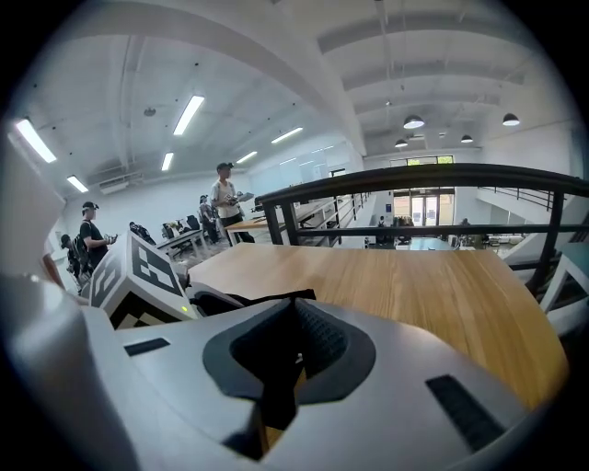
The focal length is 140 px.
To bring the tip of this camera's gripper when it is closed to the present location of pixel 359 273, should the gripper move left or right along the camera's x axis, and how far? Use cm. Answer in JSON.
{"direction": "right", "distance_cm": 18.0}

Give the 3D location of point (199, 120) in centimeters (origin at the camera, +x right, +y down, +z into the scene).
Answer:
(-260.5, -308.4, 276.7)

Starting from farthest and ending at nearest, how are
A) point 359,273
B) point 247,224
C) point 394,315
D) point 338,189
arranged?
1. point 247,224
2. point 338,189
3. point 359,273
4. point 394,315

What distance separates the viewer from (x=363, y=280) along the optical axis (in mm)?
310

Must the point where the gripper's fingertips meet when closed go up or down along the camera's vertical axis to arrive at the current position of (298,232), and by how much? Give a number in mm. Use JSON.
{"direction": "up", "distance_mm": 50}

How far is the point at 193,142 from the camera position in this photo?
3689mm

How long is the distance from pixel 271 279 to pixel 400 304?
336 millimetres

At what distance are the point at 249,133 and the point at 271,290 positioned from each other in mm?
5917

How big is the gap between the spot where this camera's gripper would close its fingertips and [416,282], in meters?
0.322

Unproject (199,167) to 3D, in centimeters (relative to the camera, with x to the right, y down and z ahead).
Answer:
(-377.0, -254.9, 464.5)

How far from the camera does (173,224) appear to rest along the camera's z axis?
2.076m

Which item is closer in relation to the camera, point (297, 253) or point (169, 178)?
point (297, 253)

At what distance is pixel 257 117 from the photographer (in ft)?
11.922

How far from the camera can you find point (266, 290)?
357 millimetres

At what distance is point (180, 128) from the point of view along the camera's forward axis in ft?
6.083

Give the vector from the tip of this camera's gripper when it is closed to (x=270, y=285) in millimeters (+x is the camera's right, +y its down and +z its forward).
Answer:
(-60, 100, 268)

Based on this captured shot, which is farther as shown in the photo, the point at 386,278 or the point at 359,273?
the point at 359,273

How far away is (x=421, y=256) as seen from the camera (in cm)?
31.7

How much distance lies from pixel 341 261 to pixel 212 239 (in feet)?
15.912

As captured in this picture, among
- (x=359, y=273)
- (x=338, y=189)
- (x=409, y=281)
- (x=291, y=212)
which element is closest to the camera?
(x=409, y=281)

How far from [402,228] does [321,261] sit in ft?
1.099

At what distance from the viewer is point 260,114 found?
138.71 inches

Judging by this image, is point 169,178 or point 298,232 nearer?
point 298,232

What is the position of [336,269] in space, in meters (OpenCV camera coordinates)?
(0.123, 0.108, 0.383)

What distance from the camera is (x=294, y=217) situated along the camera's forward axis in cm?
74.0

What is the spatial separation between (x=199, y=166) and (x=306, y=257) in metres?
6.238

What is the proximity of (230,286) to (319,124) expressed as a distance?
18.298ft
